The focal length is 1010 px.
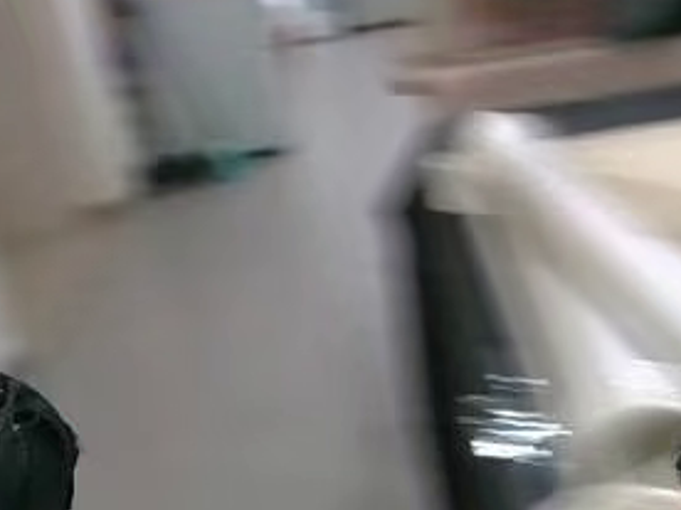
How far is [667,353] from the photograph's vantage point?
1.247 feet

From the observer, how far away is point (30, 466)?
8.9 centimetres

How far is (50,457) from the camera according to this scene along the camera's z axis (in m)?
0.096

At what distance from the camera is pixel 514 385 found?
0.470 metres

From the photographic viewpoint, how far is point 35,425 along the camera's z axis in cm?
9.4

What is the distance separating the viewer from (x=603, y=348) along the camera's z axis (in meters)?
0.409

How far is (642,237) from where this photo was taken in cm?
47.4

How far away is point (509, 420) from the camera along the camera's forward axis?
450 millimetres

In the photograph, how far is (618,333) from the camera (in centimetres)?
42.2
